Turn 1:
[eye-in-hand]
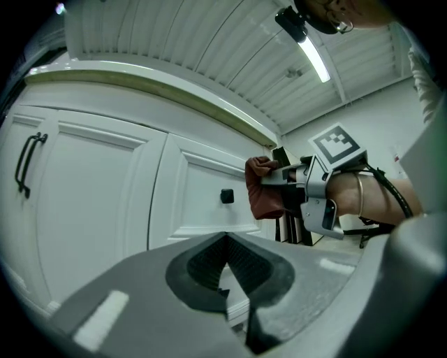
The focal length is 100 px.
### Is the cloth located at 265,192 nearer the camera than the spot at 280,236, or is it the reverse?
cloth located at 265,192

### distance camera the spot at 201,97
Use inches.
8.3

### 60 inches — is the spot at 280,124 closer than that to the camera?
Nope.

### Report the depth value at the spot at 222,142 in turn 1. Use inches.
10.3

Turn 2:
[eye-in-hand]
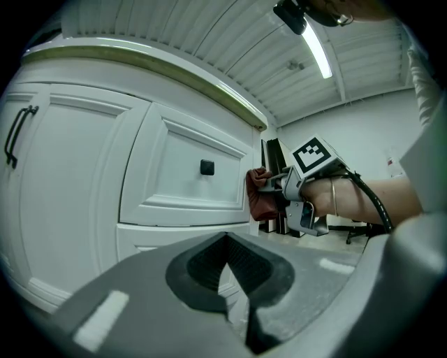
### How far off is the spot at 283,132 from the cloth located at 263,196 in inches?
118.7

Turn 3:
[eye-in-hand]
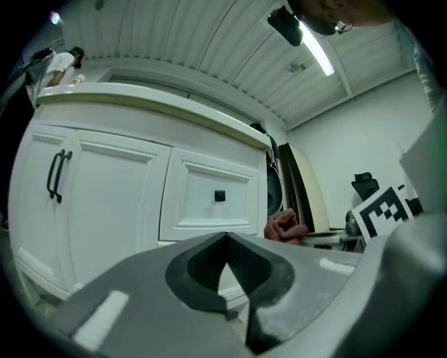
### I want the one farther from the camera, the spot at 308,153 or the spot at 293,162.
spot at 308,153

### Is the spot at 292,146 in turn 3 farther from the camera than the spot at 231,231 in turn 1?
Yep.

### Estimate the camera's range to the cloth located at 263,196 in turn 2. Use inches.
10.1

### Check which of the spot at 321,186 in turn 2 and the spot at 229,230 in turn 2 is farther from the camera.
spot at 229,230 in turn 2

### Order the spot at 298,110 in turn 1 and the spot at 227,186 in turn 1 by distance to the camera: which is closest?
spot at 227,186 in turn 1

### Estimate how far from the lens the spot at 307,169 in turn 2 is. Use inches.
5.6

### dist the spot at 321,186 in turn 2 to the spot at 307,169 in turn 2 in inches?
1.5

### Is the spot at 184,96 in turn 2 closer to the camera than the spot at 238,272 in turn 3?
Nope.

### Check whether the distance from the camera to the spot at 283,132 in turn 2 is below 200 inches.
Yep.

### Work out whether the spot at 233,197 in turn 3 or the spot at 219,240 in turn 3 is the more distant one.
spot at 233,197 in turn 3

